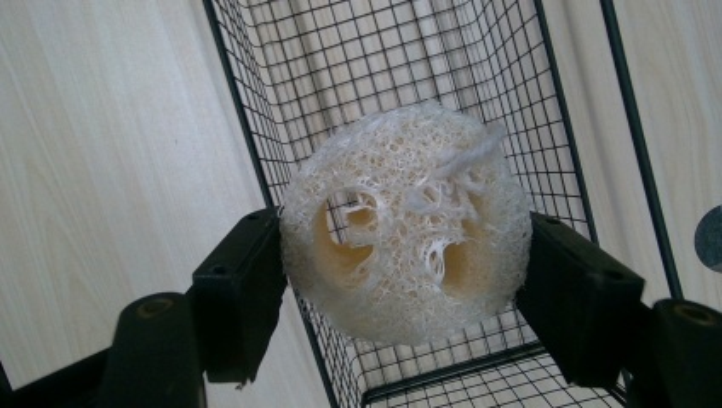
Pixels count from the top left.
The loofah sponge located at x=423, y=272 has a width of 5 cm.
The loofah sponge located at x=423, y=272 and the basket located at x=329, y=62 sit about 20 cm from each other.
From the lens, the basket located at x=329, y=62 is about 25 cm away.
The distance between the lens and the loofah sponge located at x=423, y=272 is 8 cm.
